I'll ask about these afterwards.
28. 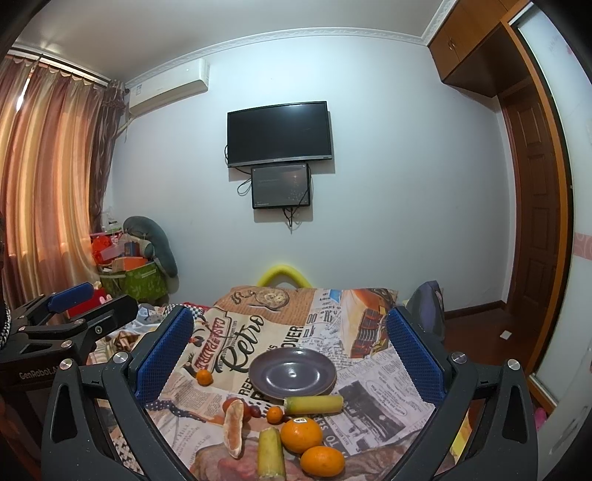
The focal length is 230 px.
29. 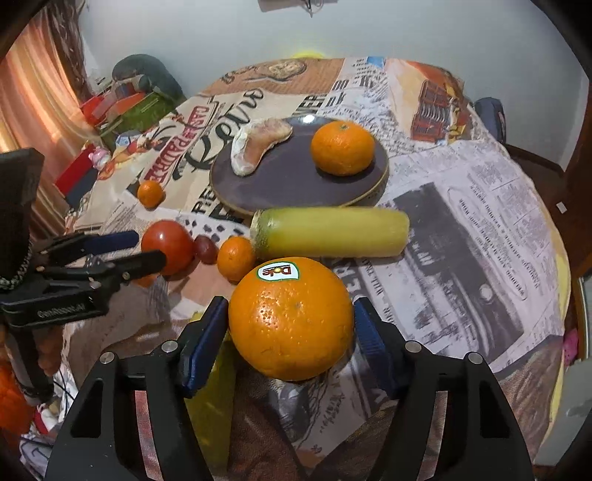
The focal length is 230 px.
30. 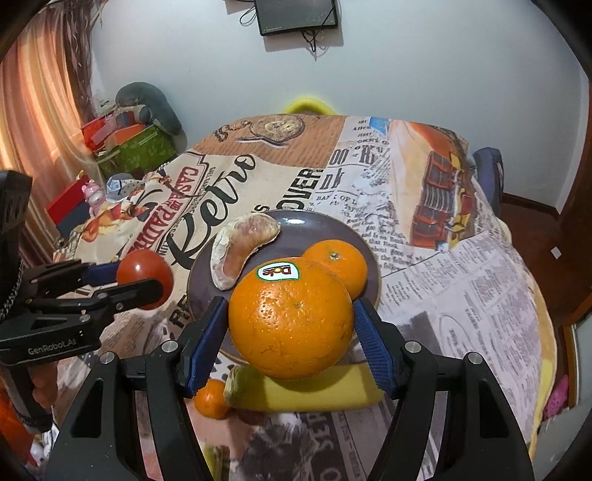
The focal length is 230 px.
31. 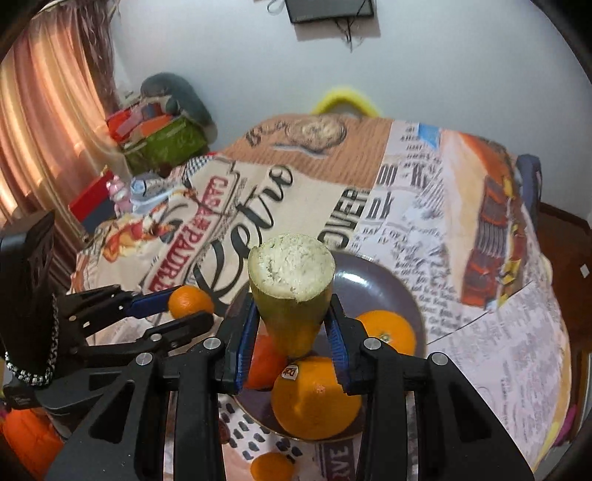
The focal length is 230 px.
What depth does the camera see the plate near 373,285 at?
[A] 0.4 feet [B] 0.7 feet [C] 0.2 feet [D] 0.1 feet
B

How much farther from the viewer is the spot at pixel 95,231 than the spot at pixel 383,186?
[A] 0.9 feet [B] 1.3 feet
B

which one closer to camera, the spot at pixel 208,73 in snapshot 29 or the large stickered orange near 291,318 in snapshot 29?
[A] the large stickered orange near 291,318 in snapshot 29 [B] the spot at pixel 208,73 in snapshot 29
A

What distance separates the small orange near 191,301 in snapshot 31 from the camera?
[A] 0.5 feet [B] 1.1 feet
A

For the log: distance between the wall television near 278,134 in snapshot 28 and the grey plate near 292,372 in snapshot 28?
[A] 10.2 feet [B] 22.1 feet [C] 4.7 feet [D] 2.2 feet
C

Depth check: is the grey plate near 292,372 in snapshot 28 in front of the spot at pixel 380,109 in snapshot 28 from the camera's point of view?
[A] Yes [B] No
A

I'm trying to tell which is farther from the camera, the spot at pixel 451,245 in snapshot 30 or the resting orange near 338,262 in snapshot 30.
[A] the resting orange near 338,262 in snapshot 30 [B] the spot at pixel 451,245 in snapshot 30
B

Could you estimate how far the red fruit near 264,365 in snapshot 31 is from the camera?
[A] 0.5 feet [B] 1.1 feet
A

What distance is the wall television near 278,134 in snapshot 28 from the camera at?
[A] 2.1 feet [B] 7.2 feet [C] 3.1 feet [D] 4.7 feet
D

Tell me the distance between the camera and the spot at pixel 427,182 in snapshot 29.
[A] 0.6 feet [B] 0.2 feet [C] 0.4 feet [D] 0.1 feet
A

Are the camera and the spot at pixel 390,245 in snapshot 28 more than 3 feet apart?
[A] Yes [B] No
A

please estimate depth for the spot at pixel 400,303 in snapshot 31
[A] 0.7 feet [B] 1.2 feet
A

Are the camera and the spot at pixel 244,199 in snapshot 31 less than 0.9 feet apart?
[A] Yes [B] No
B

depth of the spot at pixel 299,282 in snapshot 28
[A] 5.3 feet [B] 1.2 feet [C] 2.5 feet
A

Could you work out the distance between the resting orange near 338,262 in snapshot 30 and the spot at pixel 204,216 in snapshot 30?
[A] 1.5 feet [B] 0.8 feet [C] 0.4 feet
B

